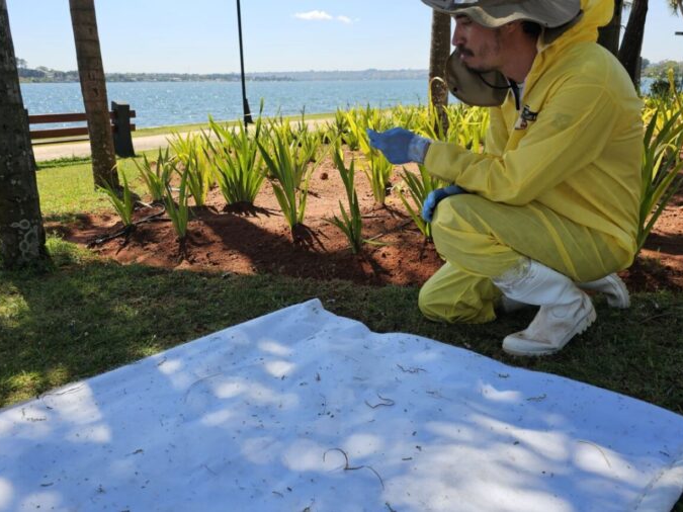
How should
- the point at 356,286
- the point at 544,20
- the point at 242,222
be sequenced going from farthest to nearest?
the point at 242,222 > the point at 356,286 > the point at 544,20

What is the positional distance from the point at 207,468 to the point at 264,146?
8.59ft

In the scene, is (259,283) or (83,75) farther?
(83,75)

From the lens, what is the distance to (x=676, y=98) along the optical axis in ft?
12.7

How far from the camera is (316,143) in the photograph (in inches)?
166

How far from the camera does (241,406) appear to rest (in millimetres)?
1675

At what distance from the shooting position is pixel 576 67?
5.64 feet

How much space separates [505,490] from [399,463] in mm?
247

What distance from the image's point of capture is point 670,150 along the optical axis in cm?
300

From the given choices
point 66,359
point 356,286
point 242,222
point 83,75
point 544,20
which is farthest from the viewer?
point 83,75

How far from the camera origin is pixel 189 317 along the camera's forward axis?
2.34 m

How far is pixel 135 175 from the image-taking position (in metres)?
6.09

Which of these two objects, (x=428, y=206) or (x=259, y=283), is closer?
(x=428, y=206)

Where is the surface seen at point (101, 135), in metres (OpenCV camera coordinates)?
(-1.83, -0.92, 4.41)

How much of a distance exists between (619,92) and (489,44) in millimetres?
412

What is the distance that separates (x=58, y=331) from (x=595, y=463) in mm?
1906

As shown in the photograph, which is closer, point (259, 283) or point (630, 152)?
point (630, 152)

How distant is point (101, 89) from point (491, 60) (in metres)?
3.42

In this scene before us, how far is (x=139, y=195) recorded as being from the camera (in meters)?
4.65

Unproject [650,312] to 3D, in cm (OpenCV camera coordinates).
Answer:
(113, 21, 219)

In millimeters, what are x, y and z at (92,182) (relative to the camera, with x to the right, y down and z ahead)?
(-2431, -715, 5639)

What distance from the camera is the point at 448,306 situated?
2.21 metres

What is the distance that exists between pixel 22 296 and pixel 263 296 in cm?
110
